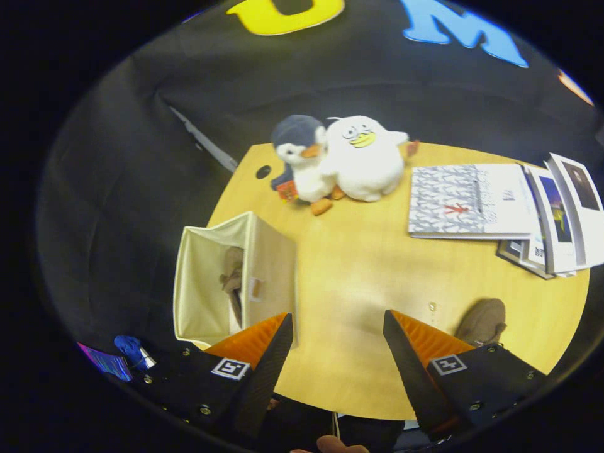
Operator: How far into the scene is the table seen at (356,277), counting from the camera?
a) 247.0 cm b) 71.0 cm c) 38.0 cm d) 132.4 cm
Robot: c) 38.0 cm
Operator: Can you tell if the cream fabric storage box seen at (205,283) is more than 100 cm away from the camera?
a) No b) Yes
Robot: a) No
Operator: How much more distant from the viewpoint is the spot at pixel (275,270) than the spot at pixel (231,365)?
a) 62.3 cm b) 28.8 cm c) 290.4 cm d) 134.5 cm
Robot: b) 28.8 cm
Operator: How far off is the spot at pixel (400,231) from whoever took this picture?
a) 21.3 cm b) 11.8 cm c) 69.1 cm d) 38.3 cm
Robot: d) 38.3 cm
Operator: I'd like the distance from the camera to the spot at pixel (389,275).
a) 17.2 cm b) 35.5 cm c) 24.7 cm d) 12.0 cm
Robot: b) 35.5 cm
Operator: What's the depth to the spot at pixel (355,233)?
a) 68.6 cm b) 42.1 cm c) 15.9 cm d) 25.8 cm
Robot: b) 42.1 cm
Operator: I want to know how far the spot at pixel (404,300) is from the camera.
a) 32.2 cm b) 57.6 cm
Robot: a) 32.2 cm
